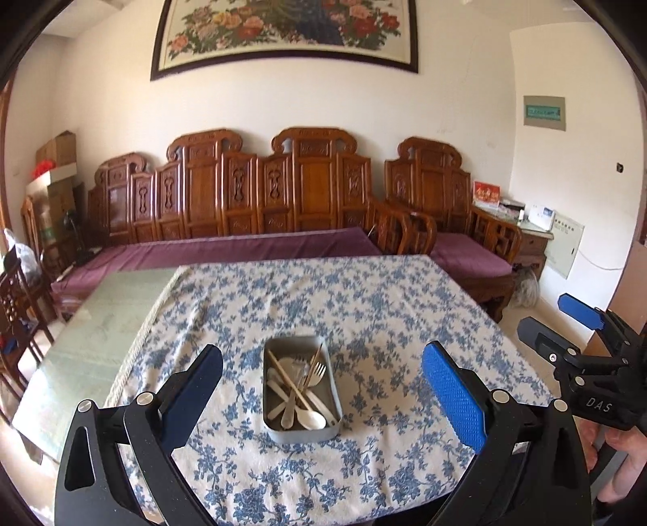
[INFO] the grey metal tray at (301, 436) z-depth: 0.320 m
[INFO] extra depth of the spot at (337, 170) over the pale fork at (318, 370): 0.964 m
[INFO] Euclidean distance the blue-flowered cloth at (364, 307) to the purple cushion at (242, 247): 0.851 m
